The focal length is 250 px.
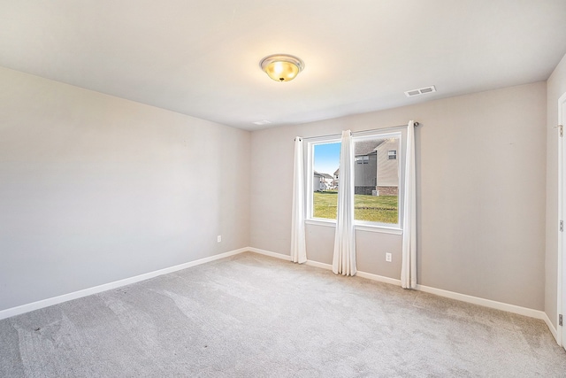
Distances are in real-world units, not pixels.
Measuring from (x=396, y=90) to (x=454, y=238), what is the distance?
1.98 meters

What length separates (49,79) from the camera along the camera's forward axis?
112 inches

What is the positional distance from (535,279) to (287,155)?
3.76m

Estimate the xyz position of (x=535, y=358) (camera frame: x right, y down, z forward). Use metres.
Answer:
(2.07, 1.38, 2.06)

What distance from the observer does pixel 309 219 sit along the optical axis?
15.3 feet

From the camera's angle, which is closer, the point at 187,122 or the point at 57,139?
the point at 57,139

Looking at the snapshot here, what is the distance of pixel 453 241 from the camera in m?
3.20

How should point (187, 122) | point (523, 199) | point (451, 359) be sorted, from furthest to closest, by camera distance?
1. point (187, 122)
2. point (523, 199)
3. point (451, 359)

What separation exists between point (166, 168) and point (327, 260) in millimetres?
3075

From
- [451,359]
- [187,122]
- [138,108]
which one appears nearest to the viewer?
[451,359]

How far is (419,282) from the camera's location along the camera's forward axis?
3424 millimetres

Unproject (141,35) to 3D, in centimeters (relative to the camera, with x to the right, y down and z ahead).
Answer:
(-110, -120, 197)

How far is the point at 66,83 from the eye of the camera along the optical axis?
2.96 m

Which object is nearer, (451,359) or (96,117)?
(451,359)

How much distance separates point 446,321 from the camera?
2605 mm

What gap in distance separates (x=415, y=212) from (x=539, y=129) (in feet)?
5.05

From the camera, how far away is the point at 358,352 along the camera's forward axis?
6.97ft

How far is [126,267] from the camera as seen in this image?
3510mm

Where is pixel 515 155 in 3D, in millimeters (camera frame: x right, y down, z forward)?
(2612, -378, 2832)

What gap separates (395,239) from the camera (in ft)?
12.0

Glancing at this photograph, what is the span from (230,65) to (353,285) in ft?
10.5

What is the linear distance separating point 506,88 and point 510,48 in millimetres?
1036

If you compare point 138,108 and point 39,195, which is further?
point 138,108
